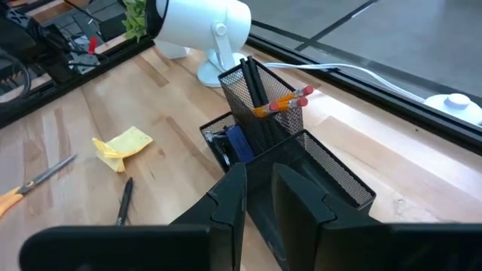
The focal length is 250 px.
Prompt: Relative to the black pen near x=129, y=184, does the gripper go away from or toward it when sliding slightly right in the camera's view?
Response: away from

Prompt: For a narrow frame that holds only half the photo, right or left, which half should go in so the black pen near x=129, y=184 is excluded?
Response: right

